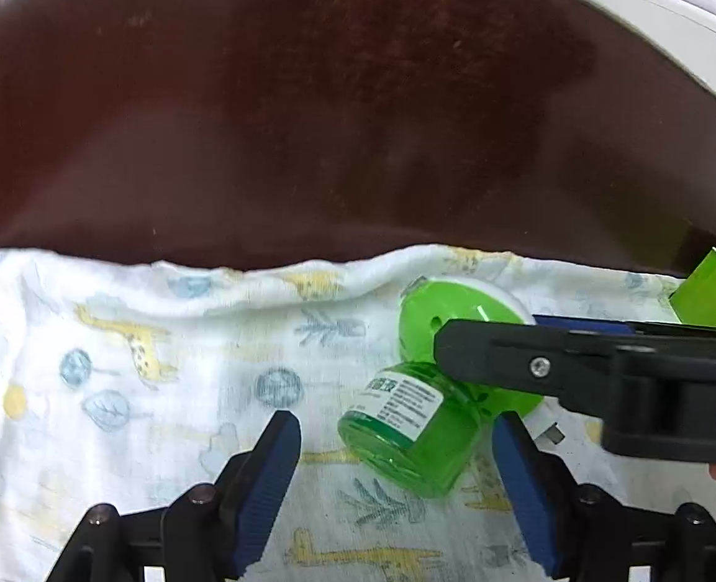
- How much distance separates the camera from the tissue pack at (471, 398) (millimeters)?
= Not in the image
- Point to the table.
= (308, 102)
- dist the giraffe-print cloth at (110, 388) to the point at (711, 266) (millimeters)?
= 398
